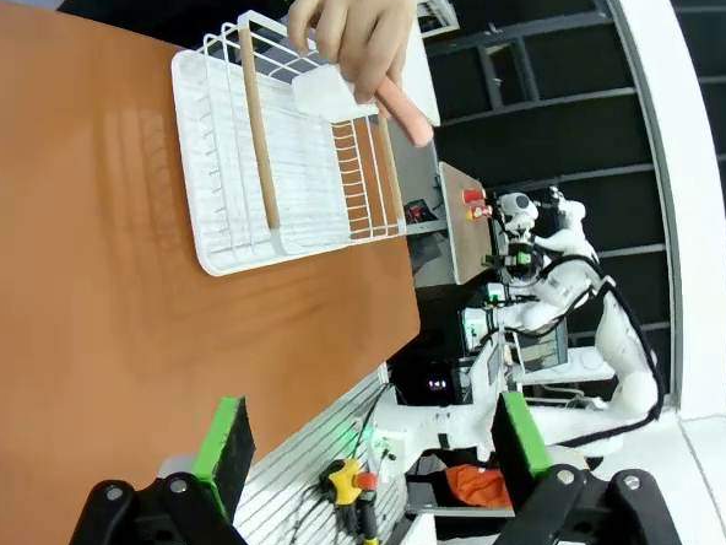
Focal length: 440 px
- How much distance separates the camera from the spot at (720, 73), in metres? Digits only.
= 3.075
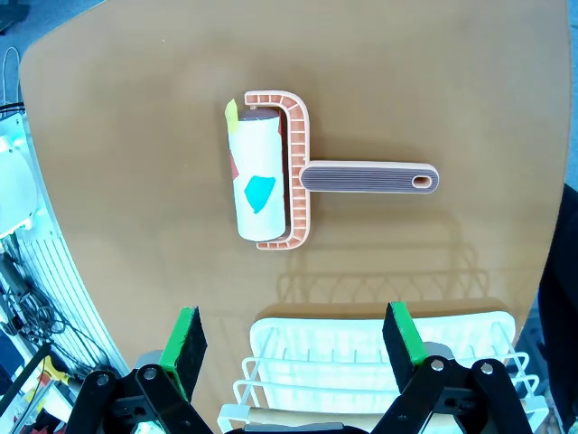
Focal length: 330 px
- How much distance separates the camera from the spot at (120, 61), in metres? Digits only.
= 0.264
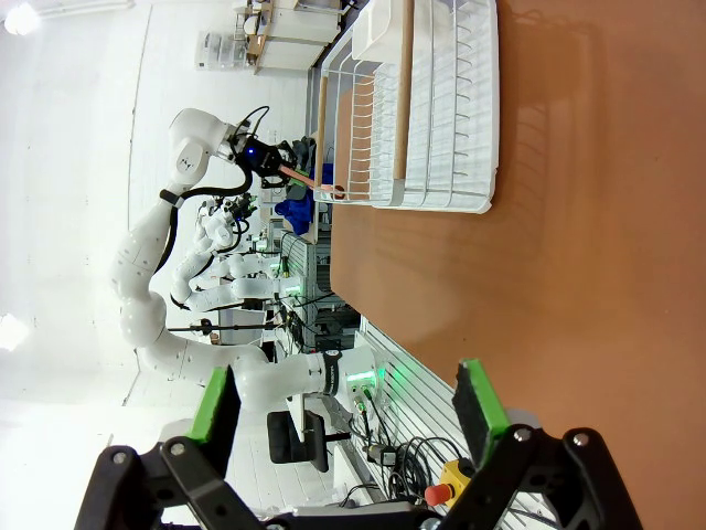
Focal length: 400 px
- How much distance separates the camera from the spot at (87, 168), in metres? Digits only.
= 3.223
